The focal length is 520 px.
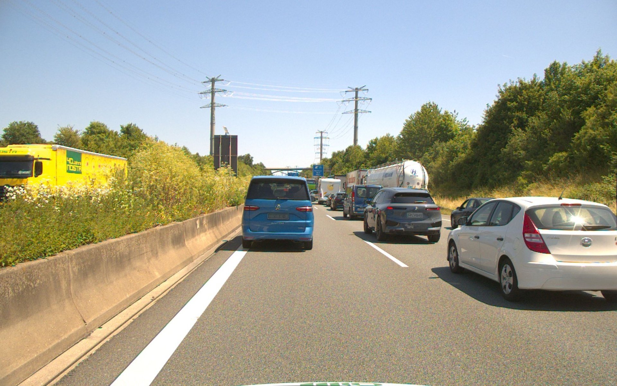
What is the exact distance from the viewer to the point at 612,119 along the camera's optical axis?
115 ft

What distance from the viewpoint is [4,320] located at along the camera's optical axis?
4268mm

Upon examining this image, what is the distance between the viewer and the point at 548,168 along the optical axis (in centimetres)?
4163

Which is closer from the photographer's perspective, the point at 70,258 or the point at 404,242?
the point at 70,258

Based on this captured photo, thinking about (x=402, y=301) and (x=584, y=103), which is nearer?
(x=402, y=301)

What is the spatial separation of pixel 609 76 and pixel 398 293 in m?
42.0

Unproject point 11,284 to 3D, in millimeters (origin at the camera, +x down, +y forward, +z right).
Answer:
(758, 4356, -2539)

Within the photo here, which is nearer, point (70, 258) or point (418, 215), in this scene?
point (70, 258)

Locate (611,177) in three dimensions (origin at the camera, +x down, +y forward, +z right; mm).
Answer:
(-671, 30055, 17263)

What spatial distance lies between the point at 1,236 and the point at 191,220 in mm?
7793

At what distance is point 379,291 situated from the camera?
26.5 feet

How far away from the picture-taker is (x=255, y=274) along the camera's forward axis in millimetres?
9492

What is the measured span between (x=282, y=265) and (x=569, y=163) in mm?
35466

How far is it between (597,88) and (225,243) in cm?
3704

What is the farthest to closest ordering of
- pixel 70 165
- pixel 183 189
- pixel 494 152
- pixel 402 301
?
pixel 494 152
pixel 70 165
pixel 183 189
pixel 402 301

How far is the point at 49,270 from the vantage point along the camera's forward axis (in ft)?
16.6

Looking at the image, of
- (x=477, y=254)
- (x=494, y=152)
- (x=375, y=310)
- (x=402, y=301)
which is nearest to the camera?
(x=375, y=310)

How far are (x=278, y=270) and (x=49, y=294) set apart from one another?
5416mm

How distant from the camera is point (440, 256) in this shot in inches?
504

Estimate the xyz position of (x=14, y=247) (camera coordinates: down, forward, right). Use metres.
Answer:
(0.48, 4.51, -2.60)

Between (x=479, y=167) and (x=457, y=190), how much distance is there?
6.73 m

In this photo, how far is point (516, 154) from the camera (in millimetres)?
48607

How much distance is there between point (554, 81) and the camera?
51158mm
